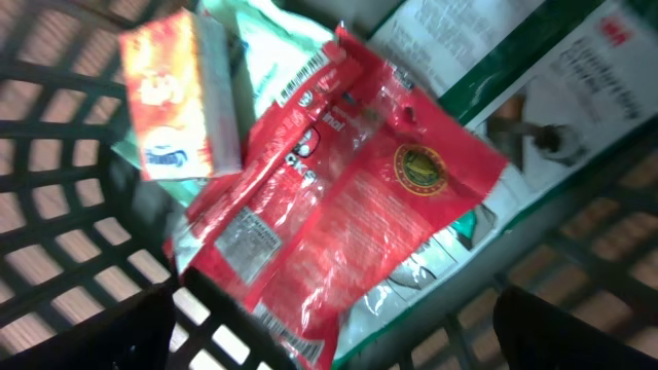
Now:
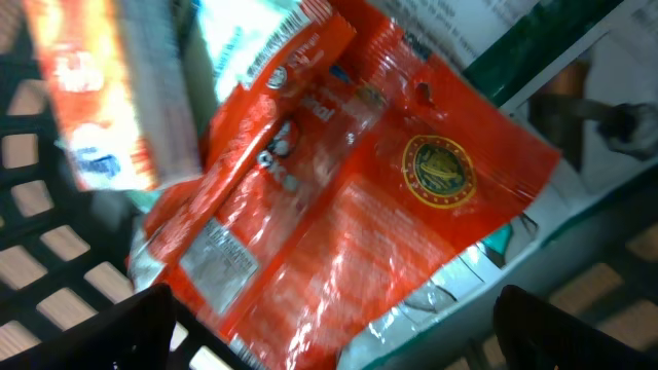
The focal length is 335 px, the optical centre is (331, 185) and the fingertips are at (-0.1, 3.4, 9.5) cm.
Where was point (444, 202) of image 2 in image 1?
[424, 191]
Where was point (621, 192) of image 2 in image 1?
[555, 191]
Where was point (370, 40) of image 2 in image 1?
[371, 75]
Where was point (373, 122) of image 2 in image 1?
[372, 133]
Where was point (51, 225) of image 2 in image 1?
[102, 216]
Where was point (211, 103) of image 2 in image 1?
[250, 116]
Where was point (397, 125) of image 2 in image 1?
[389, 136]
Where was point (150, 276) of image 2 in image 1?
[189, 255]
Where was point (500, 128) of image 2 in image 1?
[464, 141]
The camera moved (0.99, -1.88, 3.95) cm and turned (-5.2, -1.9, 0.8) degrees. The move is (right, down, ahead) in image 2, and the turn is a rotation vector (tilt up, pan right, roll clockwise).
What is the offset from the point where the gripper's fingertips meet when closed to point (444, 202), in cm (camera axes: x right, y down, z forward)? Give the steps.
Match in image 1: (424, 191)
Lens distortion: small
Corrected for the turn = (424, 191) rotated by (5.2, 1.9, -0.8) degrees = (436, 159)
Disparity in y = 159 − 202 = -43 px
Pixels from centre = 159 − 185 = -26 px
Depth = (focal length × move down − pixels from centre × move ahead) ÷ disparity = (335 × (-1.88) − (-26) × 3.95) ÷ (-43) = (-629.8 − (-102.7)) ÷ (-43) = -527.1 ÷ (-43) = 12.3 cm
Right of the camera = (x − centre x) × depth ÷ focal length = (444 − 331) × 12.3 ÷ 335 = 4.1 cm
Down from the camera = (y − centre y) × depth ÷ focal length = (202 − 185) × 12.3 ÷ 335 = 0.6 cm
From the fingertips = (right, down, depth) − fingertips = (4.1, 0.6, 12.3) − (-0.1, 3.4, 9.5) = (4.2, -2.8, 2.8) cm
Would the fingertips close on that exact spot? no
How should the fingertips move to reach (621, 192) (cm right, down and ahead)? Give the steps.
Match in image 1: (555, 191)
Lens distortion: small
Corrected for the turn = (555, 191) rotated by (5.2, 1.9, -0.8) degrees = (572, 157)
Disparity in x = 572 − 621 = -49 px
Pixels from centre = 572 − 331 = 241 px
Depth = (focal length × move right − pixels from centre × move ahead) ÷ disparity = (335 × 0.99 − 241 × 3.95) ÷ (-49) = (331.65 − 951.95) ÷ (-49) = -620.3 ÷ (-49) = 12.7 cm
Right of the camera ≈ 11.2 cm
Down from the camera ≈ 0.3 cm
From the fingertips = (right, down, depth) − fingertips = (11.2, 0.3, 12.7) − (-0.1, 3.4, 9.5) = (11.3, -3.1, 3.2) cm
Would the fingertips close on that exact spot? no
